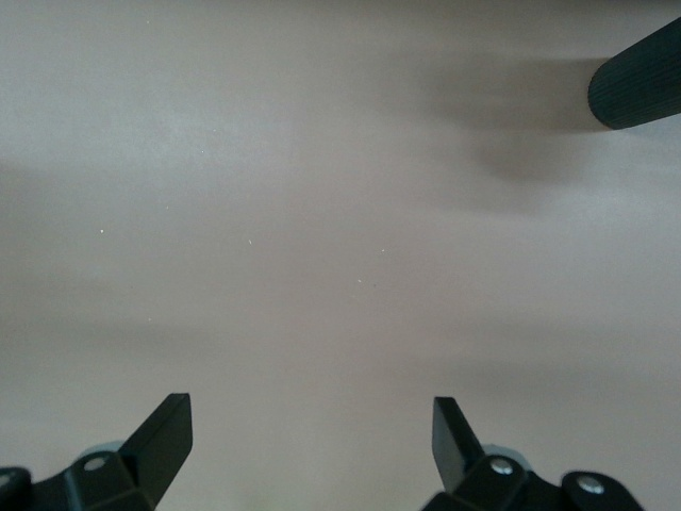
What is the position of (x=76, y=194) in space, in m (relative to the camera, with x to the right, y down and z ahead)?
(-0.389, -0.092, 0.595)

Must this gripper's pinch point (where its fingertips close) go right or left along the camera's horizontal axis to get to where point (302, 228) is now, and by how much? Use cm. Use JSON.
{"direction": "left", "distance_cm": 4.7}

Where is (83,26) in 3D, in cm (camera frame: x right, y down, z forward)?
(-35.9, -31.9, 56.4)

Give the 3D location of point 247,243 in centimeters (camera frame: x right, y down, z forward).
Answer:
(-13.9, -2.0, 59.7)

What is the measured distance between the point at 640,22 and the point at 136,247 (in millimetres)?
761

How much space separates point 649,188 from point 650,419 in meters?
0.345

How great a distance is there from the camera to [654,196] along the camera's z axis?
57.2 centimetres

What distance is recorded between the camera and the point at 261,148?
22.78 inches

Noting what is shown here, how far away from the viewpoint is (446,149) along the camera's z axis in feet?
1.875

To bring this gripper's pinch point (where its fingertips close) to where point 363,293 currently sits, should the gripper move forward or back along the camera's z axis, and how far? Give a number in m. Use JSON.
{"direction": "forward", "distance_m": 0.438}

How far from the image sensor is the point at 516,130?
56.5cm

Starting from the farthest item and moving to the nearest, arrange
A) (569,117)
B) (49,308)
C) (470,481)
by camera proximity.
(49,308)
(569,117)
(470,481)

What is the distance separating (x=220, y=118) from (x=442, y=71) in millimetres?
312

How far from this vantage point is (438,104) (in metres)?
0.564

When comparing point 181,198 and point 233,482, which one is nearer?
point 181,198

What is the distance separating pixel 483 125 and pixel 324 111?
0.221 meters

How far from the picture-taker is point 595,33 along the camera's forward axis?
0.546 meters

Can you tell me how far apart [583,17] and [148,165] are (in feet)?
2.066

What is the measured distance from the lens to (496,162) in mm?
572

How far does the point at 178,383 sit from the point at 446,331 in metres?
0.414

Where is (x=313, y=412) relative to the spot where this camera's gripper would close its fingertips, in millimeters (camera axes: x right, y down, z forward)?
(-35, 178, 465)

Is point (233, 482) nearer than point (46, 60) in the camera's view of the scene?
No

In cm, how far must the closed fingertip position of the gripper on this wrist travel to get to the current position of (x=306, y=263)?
43.9

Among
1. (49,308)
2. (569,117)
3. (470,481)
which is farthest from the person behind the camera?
(49,308)

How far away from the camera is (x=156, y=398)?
63.3 cm

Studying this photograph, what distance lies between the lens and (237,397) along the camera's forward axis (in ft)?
2.063

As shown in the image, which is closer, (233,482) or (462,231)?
(462,231)
